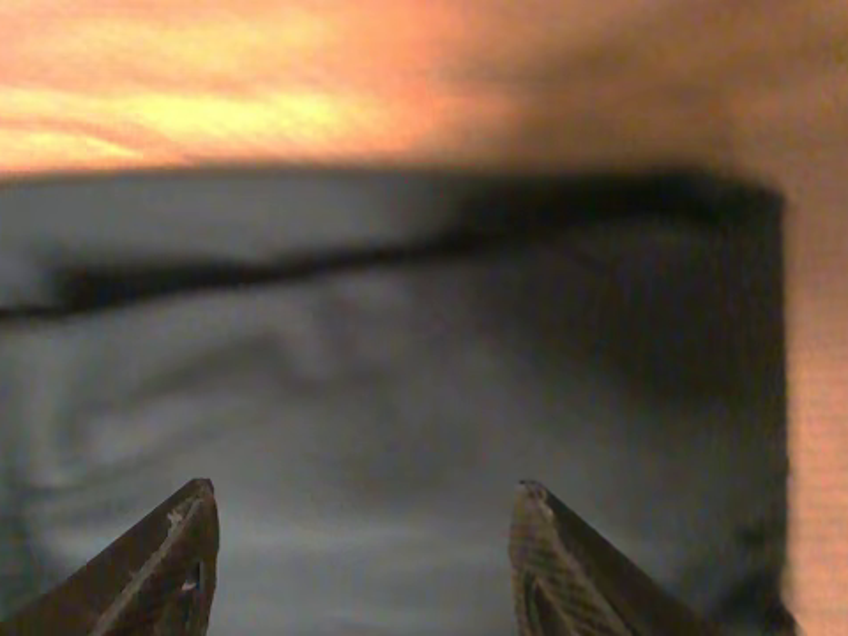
Q1. How far do the arm's fingertips sit from the black fabric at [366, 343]? Tell me briefly.
A1. About 9.9 cm straight-line.

